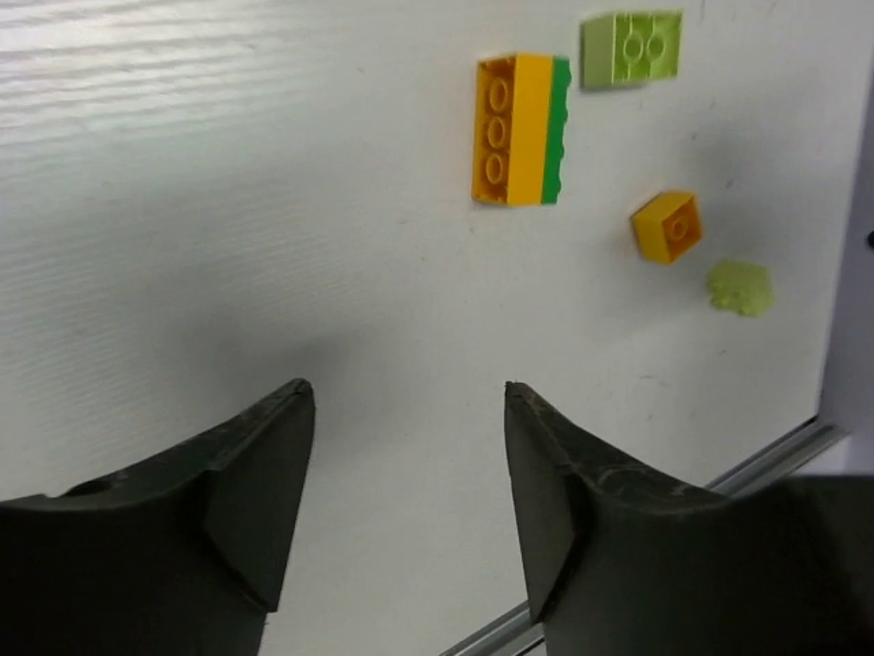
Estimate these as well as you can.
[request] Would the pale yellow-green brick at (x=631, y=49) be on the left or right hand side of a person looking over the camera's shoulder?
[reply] Right.
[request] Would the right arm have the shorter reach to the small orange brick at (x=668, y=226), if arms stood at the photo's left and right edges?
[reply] Yes.
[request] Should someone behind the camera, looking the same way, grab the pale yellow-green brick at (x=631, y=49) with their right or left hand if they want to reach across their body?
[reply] Left.
